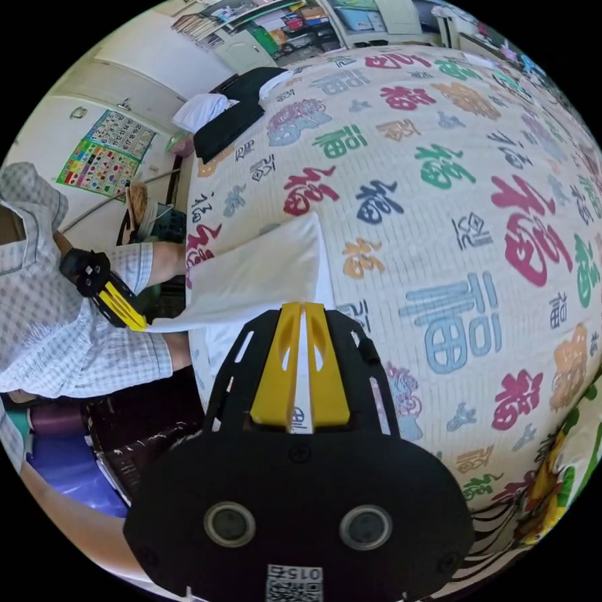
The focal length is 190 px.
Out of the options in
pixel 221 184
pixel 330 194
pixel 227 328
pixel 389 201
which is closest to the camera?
pixel 389 201

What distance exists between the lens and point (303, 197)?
0.338 meters

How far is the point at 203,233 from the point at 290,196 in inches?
11.23

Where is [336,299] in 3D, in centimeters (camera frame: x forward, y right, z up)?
(30.8, 5.9, 0.3)

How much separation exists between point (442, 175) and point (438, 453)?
1.650 feet

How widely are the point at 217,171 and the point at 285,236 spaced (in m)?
0.381

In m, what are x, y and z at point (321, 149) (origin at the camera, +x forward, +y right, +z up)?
(0.325, 0.043, 0.322)

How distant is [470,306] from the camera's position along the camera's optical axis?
21.6cm

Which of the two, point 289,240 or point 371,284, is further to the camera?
point 289,240

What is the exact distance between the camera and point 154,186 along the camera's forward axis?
1.230 meters

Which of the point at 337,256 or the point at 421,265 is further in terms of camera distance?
the point at 337,256

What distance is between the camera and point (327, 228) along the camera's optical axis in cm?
31.6

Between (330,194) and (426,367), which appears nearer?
(426,367)

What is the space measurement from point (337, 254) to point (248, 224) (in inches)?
8.68

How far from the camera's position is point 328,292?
1.029 ft

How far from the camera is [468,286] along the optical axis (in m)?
0.217

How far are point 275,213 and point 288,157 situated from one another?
15.0 cm

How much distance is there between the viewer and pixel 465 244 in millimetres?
218

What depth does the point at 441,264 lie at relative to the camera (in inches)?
9.35

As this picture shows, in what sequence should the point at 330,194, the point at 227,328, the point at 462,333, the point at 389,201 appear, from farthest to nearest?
the point at 227,328, the point at 330,194, the point at 389,201, the point at 462,333

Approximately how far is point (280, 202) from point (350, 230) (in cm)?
16.3

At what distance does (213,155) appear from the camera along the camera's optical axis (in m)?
0.482

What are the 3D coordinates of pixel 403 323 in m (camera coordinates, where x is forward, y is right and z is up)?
(0.262, 0.158, -0.034)
